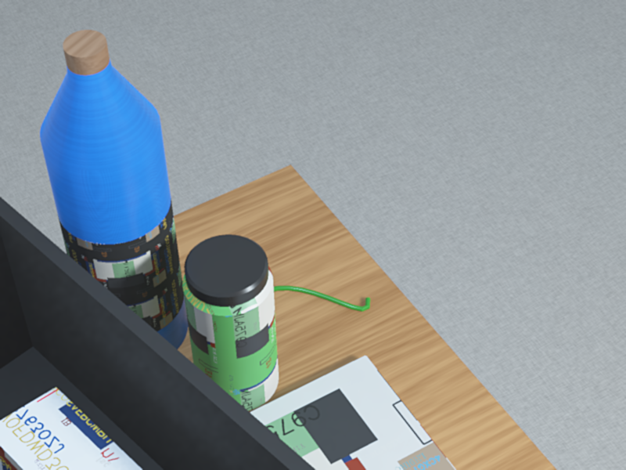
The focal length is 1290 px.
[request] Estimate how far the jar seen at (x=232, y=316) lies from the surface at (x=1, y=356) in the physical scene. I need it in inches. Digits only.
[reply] 9.3
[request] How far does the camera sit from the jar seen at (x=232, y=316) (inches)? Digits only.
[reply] 37.6
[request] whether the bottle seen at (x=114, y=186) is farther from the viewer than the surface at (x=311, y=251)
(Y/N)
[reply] N
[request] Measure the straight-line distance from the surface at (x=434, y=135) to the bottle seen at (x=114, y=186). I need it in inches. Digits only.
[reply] 69.2
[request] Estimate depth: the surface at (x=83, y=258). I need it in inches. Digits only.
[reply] 39.0
